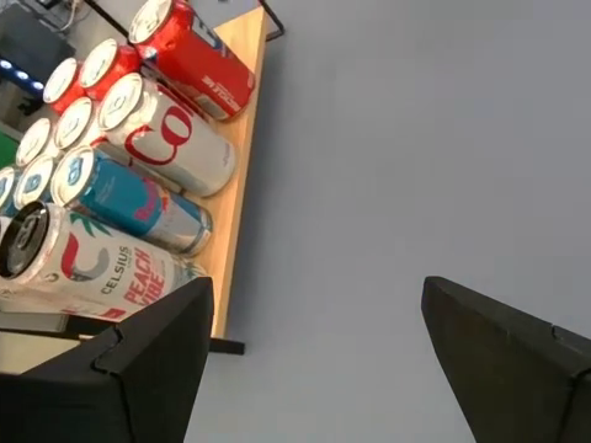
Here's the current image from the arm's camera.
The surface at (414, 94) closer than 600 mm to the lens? Yes.
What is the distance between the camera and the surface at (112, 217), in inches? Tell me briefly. The range from the camera to the surface at (112, 217) is 11.9 in.
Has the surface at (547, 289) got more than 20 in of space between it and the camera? No.
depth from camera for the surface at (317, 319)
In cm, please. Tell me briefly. In this image, the depth of the surface at (317, 319) is roughly 34.2 cm.
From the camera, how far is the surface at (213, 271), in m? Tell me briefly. The estimated depth of the surface at (213, 271) from the camera is 0.359 m.
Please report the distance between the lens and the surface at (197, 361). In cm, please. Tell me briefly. The depth of the surface at (197, 361) is 9.1 cm.
